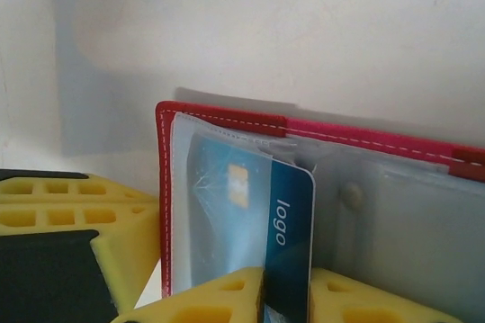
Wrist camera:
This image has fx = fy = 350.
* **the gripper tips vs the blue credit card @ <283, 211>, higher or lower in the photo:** lower
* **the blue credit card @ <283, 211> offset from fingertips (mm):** left 1 / up 24 / back 0
